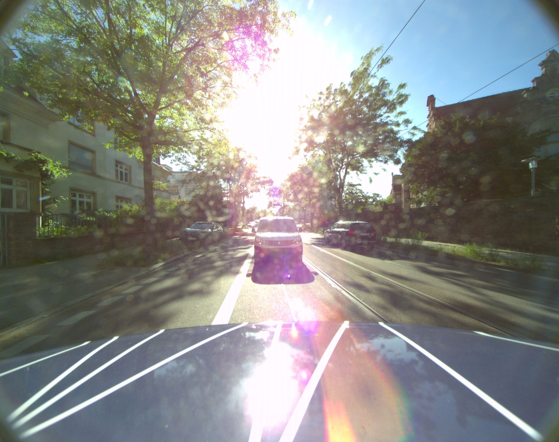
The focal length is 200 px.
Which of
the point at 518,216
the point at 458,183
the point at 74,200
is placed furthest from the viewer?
the point at 458,183

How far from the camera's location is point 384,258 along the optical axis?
8.94 m

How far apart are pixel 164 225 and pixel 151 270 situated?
10121 mm

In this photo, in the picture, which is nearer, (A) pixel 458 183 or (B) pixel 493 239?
(B) pixel 493 239

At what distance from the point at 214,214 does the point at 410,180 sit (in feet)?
83.0

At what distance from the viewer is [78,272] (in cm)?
635

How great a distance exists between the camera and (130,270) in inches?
267

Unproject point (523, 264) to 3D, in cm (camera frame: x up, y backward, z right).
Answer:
(-123, -581, 719)

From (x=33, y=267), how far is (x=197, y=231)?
279 inches

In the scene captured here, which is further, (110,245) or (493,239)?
(110,245)

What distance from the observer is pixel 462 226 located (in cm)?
1056

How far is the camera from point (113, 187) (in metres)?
16.9

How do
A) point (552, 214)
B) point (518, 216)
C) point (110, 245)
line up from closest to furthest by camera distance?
point (552, 214)
point (518, 216)
point (110, 245)

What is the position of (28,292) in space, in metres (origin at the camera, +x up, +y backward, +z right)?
(-1.64, -4.66, -5.98)

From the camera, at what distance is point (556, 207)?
710 centimetres

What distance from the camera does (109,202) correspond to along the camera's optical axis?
647 inches

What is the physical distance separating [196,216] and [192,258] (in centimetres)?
2232

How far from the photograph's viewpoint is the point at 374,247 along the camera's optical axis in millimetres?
9727

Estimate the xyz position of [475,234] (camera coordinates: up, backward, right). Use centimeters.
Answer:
(-57, -992, 986)

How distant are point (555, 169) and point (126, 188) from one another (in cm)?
3225

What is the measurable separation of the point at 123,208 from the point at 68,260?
9785mm

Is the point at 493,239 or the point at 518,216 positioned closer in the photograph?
the point at 518,216

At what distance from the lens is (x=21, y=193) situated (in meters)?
10.6
